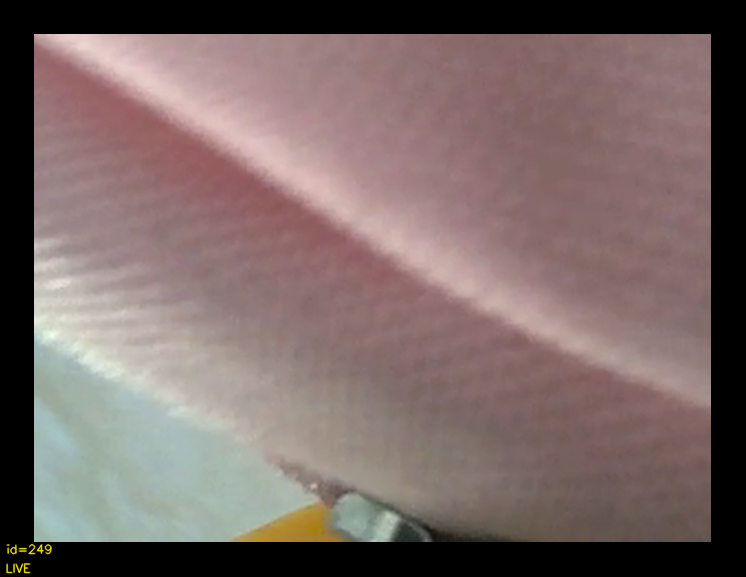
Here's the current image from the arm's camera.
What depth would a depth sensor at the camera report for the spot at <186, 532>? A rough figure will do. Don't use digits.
Two hundred ten millimetres.
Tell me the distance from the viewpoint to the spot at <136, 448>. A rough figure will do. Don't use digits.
Two hundred eleven millimetres.
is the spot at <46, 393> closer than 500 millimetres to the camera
Yes.
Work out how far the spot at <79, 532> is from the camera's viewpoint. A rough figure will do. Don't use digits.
Two hundred twenty-seven millimetres.
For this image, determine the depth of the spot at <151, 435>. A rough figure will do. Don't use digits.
Two hundred eight millimetres.
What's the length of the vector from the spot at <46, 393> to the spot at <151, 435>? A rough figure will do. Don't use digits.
Thirty-three millimetres.
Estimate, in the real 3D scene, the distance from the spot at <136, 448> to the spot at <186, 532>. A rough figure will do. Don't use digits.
Twenty-three millimetres.
